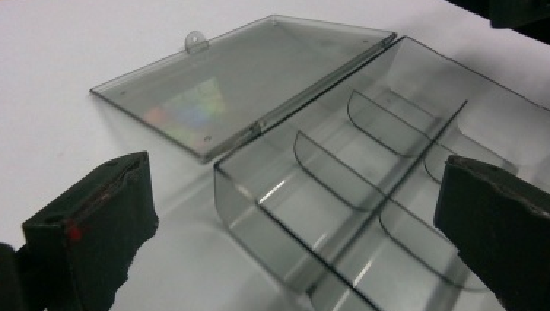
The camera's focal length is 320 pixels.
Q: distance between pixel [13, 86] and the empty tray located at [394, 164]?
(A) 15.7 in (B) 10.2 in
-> (B) 10.2 in
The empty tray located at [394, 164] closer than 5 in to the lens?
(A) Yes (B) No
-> (B) No
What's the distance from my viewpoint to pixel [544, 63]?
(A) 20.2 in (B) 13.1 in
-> (B) 13.1 in
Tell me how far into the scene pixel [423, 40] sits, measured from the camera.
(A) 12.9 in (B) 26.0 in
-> (A) 12.9 in
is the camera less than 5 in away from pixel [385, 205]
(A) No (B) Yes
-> (A) No
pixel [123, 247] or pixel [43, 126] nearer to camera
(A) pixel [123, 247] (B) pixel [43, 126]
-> (A) pixel [123, 247]
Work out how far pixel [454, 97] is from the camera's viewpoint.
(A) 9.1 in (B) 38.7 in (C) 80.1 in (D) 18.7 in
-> (A) 9.1 in
